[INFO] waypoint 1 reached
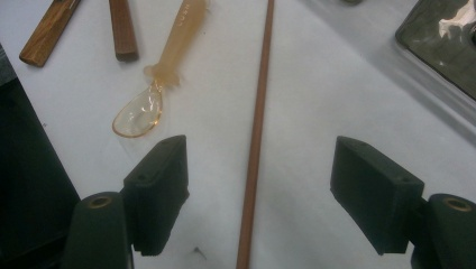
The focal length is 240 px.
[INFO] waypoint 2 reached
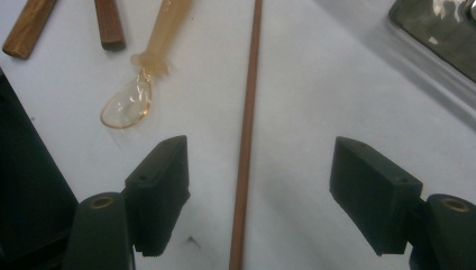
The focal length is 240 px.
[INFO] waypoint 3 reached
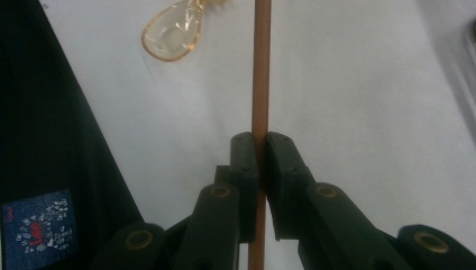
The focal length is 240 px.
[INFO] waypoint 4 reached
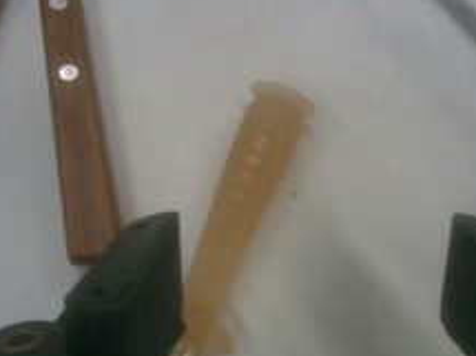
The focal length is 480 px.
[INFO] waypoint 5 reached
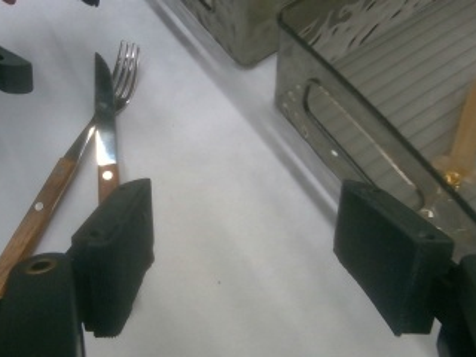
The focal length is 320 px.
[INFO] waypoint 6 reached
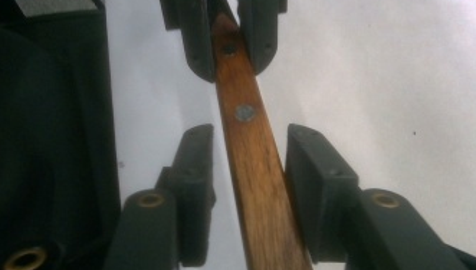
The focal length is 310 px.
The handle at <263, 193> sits 3.2 inches from the camera.
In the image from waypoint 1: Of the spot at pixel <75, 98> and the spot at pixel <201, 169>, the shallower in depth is the spot at pixel <201, 169>.
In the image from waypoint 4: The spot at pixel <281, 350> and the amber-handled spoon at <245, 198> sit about 1.8 inches from each other.
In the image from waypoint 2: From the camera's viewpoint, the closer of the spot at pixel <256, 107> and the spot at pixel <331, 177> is the spot at pixel <331, 177>.
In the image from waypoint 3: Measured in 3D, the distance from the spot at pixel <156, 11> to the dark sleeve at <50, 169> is 5.4 inches.
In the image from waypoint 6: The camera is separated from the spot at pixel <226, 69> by 4.1 inches.
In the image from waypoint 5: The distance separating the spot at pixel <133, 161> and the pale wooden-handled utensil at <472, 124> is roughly 8.8 inches.
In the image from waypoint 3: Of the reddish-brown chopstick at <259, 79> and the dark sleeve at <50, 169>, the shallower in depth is the reddish-brown chopstick.
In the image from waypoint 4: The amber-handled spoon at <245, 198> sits 5.3 inches from the camera.
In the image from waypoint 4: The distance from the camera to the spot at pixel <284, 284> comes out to 5.6 inches.
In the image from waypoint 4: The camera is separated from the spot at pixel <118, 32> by 7.0 inches.
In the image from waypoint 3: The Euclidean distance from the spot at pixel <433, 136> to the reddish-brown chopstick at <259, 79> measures 5.6 inches.
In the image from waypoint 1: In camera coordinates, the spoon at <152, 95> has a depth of 7.1 inches.
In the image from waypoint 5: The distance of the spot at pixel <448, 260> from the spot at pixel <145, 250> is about 2.8 inches.
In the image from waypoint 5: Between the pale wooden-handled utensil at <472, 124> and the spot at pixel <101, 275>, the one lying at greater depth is the pale wooden-handled utensil at <472, 124>.
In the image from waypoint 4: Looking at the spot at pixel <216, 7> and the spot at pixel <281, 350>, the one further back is the spot at pixel <216, 7>.
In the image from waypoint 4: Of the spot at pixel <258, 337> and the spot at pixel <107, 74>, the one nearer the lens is the spot at pixel <258, 337>.
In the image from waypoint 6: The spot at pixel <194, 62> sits 4.1 inches from the camera.
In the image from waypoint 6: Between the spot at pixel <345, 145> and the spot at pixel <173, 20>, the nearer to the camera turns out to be the spot at pixel <173, 20>.
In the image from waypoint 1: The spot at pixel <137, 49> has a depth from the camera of 7.7 inches.
